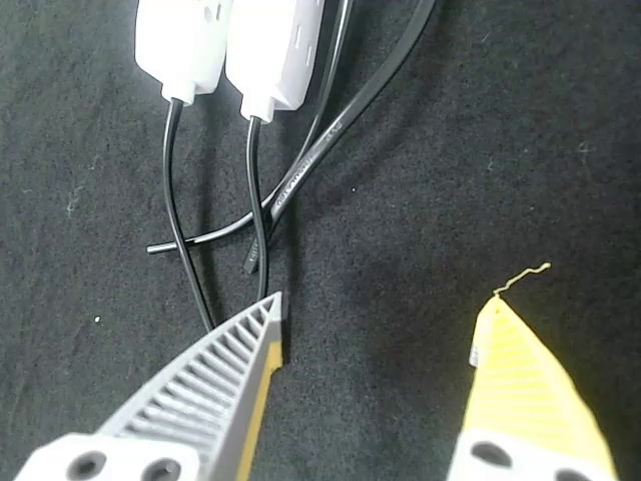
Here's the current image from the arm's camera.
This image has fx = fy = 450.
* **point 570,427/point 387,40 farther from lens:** Point 387,40.
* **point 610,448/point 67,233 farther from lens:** Point 67,233.
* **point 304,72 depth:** 0.163 m.
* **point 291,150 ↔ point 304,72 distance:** 0.028 m.
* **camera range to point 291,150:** 0.171 m.
